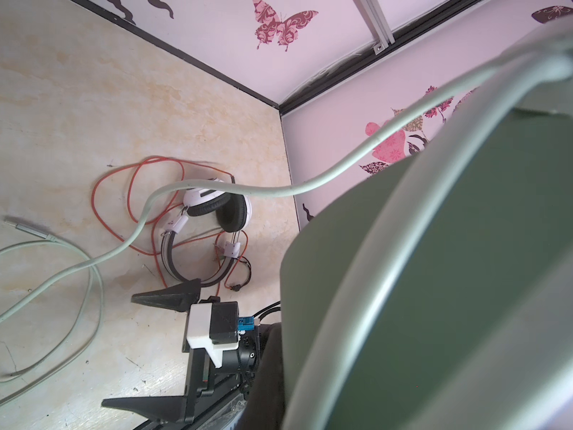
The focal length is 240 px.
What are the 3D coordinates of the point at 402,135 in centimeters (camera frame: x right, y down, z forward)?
(35.1, -22.4, 71.7)

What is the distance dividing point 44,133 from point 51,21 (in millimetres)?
194

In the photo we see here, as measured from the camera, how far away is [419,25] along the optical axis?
0.66 m

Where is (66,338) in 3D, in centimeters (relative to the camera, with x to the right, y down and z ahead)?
(-31.5, 16.4, 35.1)

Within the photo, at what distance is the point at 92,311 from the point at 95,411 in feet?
0.43

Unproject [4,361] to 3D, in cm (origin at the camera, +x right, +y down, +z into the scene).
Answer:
(-34.9, 16.9, 30.6)

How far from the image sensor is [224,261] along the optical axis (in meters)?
0.57

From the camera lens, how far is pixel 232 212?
548 millimetres

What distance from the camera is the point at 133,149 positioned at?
1.531 ft

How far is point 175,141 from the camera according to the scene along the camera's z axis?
0.54 m

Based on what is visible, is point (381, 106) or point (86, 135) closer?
point (86, 135)

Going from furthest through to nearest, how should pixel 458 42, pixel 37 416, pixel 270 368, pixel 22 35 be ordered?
pixel 458 42 → pixel 22 35 → pixel 37 416 → pixel 270 368

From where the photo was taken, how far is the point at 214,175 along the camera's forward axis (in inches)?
24.14

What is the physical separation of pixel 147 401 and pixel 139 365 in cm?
21.6

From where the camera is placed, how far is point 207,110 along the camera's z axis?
24.97 inches

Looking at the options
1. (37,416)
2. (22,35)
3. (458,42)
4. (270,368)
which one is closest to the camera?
(270,368)

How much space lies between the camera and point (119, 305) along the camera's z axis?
1.340 ft

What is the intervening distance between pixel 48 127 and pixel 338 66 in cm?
78.9

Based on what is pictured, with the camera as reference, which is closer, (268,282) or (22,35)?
(22,35)

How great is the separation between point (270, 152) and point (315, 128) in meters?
0.21

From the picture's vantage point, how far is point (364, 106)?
782 millimetres

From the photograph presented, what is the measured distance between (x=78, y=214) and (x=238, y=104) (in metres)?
0.51
